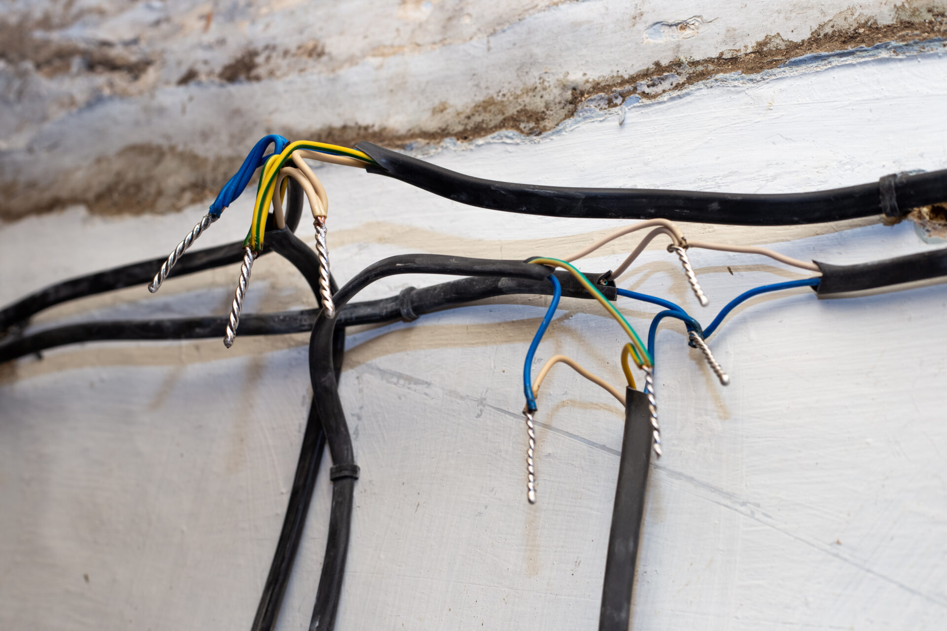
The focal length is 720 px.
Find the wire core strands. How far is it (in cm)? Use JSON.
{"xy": [238, 297], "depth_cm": 19.0}
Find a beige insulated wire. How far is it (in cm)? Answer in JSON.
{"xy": [755, 252], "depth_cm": 22.0}
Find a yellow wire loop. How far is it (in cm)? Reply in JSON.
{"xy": [272, 178], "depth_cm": 21.1}
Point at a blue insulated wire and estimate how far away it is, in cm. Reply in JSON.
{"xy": [536, 342], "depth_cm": 21.6}
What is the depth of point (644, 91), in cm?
26.2
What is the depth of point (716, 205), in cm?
21.7
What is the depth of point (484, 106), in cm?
29.2
